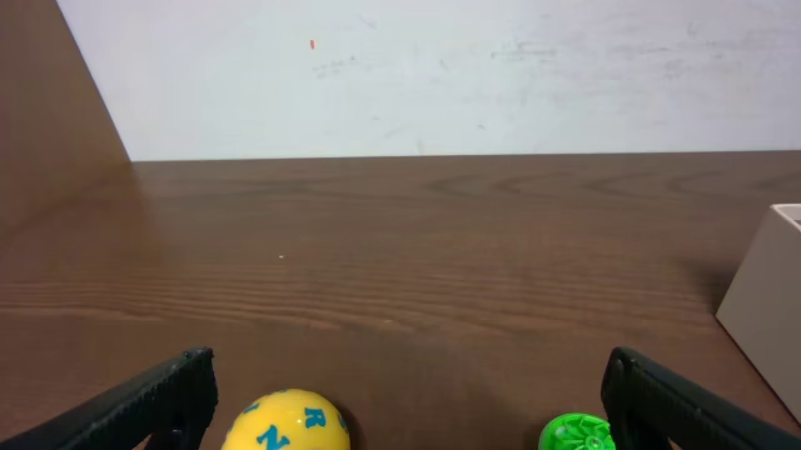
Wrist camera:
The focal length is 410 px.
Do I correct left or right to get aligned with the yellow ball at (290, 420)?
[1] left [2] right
[1]
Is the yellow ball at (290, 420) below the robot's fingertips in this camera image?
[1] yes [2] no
[1]
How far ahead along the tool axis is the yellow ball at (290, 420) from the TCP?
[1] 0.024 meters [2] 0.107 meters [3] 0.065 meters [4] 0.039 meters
[3]
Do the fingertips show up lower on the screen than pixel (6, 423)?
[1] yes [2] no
[2]
